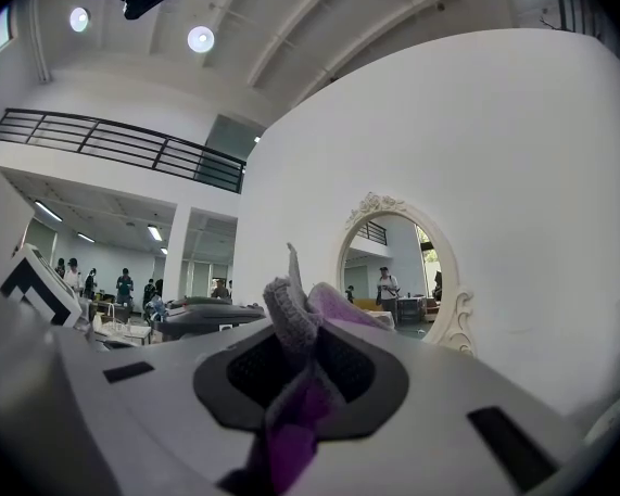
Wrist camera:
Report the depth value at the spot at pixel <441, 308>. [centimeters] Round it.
43 centimeters.

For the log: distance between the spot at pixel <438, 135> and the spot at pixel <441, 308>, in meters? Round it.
0.62 meters.

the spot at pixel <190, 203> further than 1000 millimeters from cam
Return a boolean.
True

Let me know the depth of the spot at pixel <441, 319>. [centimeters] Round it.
42 centimeters.

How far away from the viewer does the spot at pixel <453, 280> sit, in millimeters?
412 millimeters.

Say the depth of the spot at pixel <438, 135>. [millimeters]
461 millimeters.

